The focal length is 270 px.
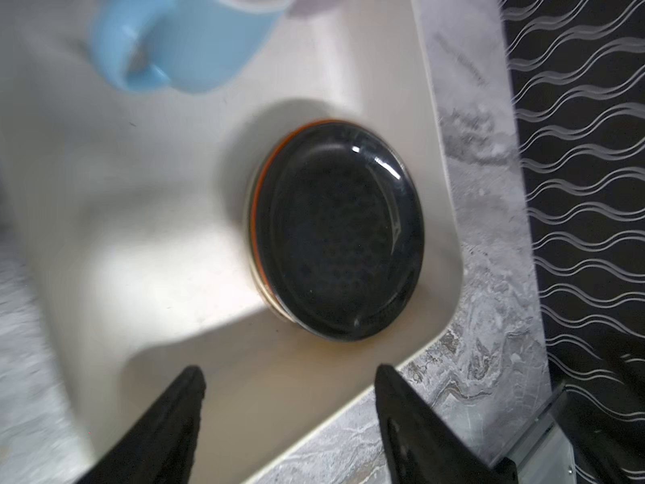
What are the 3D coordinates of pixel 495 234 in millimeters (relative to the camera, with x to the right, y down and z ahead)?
(247, -12, 427)

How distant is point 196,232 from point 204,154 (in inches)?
2.12

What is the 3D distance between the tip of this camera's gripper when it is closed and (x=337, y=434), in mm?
203

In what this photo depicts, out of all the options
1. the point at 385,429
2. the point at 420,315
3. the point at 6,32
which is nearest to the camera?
the point at 385,429

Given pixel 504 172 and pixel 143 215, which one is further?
pixel 504 172

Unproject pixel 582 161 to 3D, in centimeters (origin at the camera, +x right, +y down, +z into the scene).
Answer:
(39.8, -11.7, 46.6)

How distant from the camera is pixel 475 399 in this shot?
38.7cm

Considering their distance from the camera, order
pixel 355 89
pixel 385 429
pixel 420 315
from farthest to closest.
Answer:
pixel 355 89
pixel 420 315
pixel 385 429

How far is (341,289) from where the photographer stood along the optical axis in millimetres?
211

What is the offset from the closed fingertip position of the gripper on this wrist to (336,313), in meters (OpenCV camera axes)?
(0.021, 0.002, 0.107)

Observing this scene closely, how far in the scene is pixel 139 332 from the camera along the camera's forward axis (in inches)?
6.42

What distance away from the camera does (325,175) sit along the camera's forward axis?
8.15 inches

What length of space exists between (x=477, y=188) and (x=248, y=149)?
1.096ft

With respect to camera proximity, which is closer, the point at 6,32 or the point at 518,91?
the point at 6,32

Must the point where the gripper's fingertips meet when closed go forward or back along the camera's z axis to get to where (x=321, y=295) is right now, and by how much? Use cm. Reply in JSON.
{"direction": "forward", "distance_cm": 10.3}

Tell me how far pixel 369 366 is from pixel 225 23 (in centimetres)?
19.9

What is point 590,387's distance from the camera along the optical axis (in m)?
0.518

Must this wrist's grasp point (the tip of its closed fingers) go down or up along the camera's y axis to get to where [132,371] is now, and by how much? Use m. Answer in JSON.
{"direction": "down", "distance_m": 0.030}

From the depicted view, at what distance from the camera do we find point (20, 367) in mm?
133

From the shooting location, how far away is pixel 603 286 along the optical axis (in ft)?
1.562

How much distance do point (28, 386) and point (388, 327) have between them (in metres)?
0.231

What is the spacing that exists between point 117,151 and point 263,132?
0.105 meters

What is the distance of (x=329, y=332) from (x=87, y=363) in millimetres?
149

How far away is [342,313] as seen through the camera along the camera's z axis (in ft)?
0.675

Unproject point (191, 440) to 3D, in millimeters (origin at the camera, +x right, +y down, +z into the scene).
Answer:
(-41, 57, 83)

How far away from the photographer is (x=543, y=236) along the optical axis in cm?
52.5
